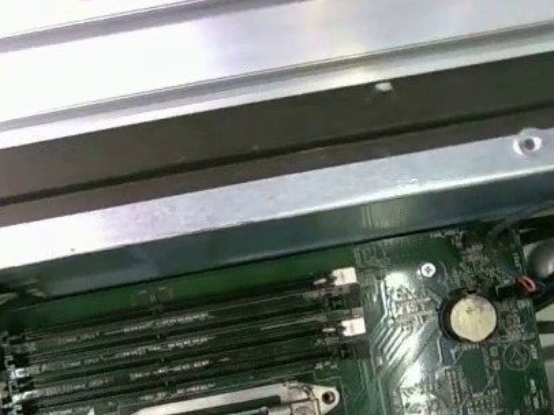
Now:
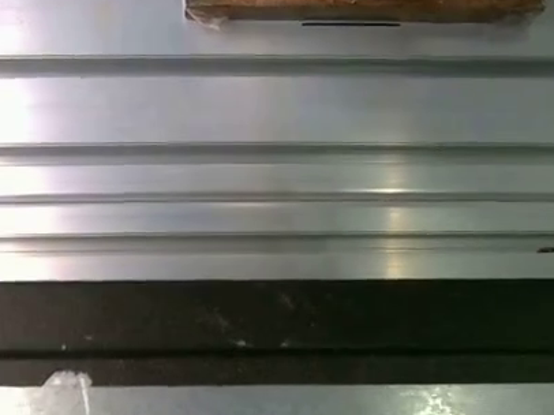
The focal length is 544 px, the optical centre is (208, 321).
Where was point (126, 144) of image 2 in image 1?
[9, 118]
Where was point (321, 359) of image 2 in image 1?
moved
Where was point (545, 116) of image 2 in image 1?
[391, 23]
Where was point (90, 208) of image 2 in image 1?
out of view
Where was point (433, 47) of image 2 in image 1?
out of view
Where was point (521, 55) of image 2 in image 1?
out of view
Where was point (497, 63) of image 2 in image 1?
out of view
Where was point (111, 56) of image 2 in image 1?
out of view
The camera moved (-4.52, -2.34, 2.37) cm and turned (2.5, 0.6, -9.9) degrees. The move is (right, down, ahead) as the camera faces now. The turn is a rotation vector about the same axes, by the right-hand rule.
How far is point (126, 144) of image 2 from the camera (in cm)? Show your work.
In image 1: (9, 118)
Lens distortion: small
Corrected for the turn = (9, 118) rotated by (-2.5, -0.6, 9.9) degrees = (41, 113)
Disparity in x = 41 − 126 = -85 px
Pixels from centre = 41 − 208 = -167 px
Depth = (focal length × move right − pixels from centre × move ahead) ÷ disparity = (544 × (-4.52) − (-167) × 2.37) ÷ (-85) = (-2458.88 − (-395.79)) ÷ (-85) = -2063.09 ÷ (-85) = 24.3 cm
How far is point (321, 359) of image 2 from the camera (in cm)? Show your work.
In image 1: it moved, so can't triangulate
Depth by eye ≈ 6.1 cm
